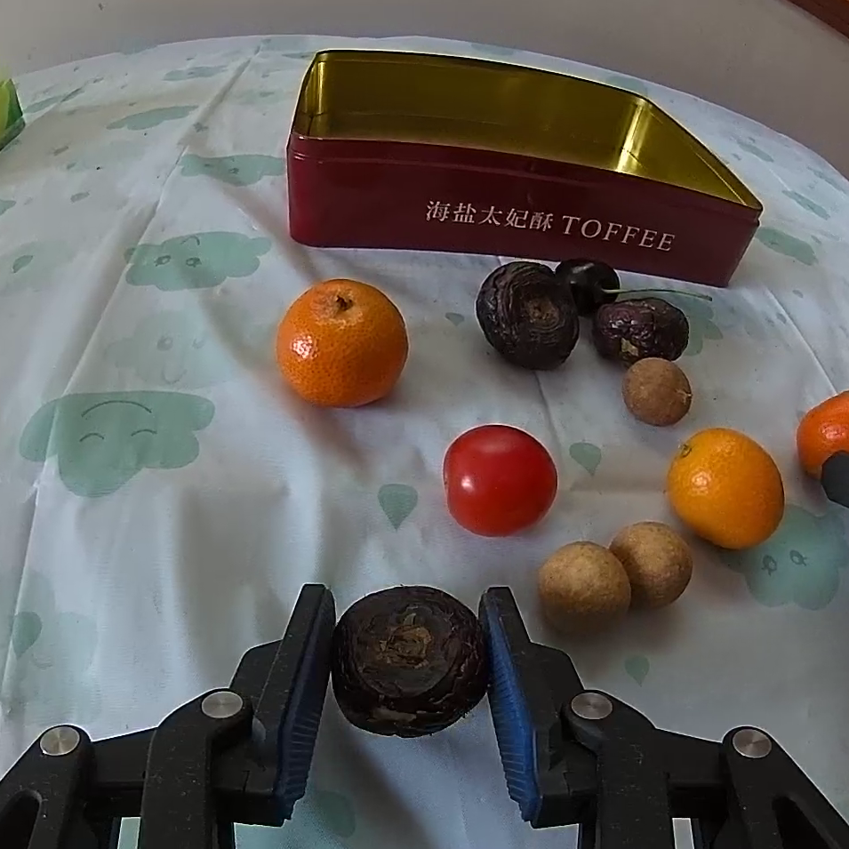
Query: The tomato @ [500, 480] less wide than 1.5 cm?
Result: no
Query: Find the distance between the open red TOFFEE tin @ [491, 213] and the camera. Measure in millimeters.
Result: 213 mm
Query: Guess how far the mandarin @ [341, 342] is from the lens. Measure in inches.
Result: 6.0 in
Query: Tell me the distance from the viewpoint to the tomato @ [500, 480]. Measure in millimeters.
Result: 137 mm
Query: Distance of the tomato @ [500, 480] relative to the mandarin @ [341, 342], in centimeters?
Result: 5.9 cm
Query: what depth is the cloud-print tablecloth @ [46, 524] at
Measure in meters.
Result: 0.139 m
